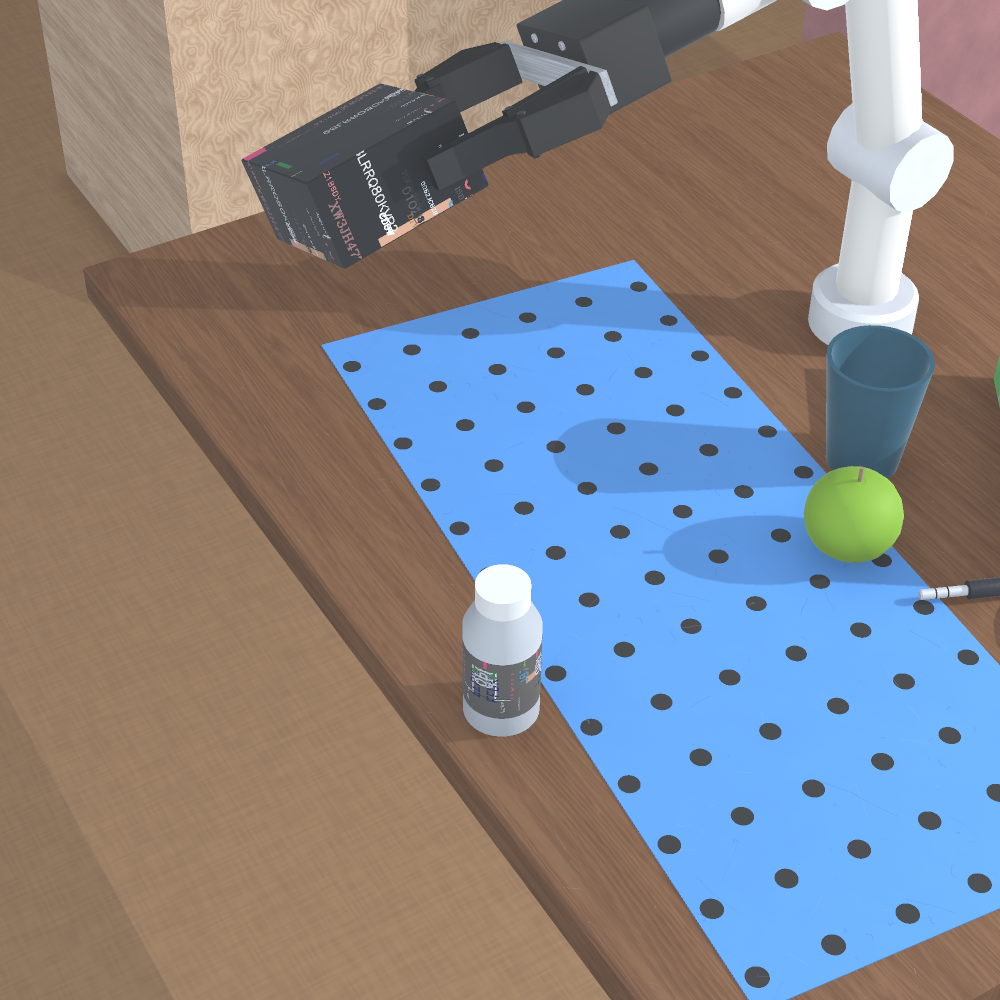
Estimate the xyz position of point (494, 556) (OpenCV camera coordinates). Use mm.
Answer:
(-3, 35, 1148)

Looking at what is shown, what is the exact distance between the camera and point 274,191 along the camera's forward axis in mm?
972

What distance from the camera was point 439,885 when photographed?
1.945m

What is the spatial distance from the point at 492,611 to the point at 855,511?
0.829ft

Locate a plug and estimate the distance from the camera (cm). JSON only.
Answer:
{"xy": [966, 590], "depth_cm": 111.8}

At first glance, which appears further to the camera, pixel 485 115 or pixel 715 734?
pixel 485 115

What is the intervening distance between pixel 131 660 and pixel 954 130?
1140 millimetres

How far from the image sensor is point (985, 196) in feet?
4.758

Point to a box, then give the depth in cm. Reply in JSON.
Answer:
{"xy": [359, 174], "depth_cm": 93.1}

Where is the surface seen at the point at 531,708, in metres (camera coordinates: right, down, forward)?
(0.017, 0.116, 1.038)

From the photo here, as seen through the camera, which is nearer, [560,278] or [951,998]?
[951,998]

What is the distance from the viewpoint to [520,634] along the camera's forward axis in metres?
0.996

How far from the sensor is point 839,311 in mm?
1283

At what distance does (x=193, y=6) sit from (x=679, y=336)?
1.187 metres

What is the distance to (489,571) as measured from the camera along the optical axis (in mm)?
999

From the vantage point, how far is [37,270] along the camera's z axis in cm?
274.6

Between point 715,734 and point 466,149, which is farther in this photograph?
point 715,734

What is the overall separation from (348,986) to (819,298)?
0.915m

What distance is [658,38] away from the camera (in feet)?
3.287
